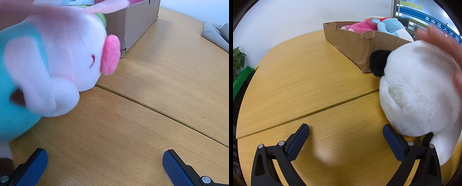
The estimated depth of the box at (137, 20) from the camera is 20.6 centimetres.
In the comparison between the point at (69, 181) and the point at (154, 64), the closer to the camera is the point at (69, 181).
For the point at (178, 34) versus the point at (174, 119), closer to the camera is the point at (174, 119).
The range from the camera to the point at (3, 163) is 8.7 centimetres.
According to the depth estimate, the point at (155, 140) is 12.1 centimetres from the camera.
